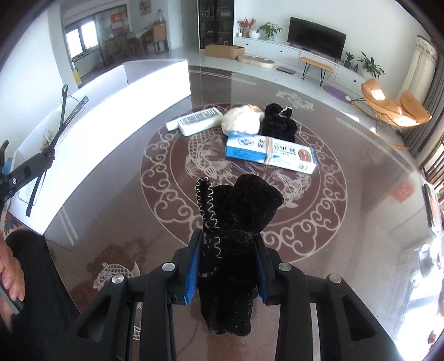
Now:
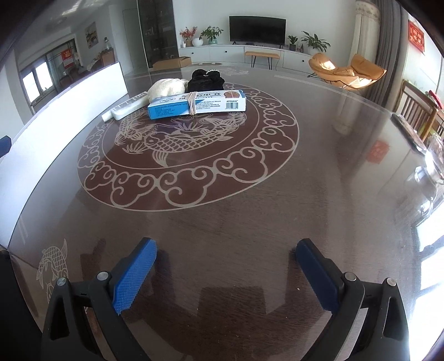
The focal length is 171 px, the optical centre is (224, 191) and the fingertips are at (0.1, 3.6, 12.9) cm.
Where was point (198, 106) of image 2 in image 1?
[274, 159]
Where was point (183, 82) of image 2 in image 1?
[259, 117]
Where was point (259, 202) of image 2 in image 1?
[304, 271]
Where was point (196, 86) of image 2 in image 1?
[273, 131]
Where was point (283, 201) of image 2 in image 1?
[318, 273]
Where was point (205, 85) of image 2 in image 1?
[281, 132]
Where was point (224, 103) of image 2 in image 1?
[297, 164]
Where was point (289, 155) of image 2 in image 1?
[333, 234]
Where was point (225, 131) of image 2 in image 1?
[293, 197]
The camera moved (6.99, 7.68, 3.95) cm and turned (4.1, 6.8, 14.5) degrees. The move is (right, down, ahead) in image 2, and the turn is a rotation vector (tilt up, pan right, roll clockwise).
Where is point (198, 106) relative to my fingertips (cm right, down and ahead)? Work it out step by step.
Same point in image 1: (274, 159)
Lens distortion: too large to triangulate
Estimated depth ≈ 21.7 cm
Right of the camera ≈ -3.6 cm
Down from the camera ≈ -11.9 cm
Offset = (right, down, depth) − fingertips = (-3.6, -11.9, 21.7) − (0.1, 3.6, 12.9) = (-3.7, -15.5, 8.8) cm
Between the fingers? no
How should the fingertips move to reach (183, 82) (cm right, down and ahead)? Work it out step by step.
Same point in image 1: (259, 117)
Lens distortion: too large to triangulate
Estimated depth ≈ 25.1 cm
Right of the camera ≈ -7.2 cm
Down from the camera ≈ -19.1 cm
Offset = (right, down, depth) − fingertips = (-7.2, -19.1, 25.1) − (0.1, 3.6, 12.9) = (-7.3, -22.7, 12.2) cm
Between the fingers? no
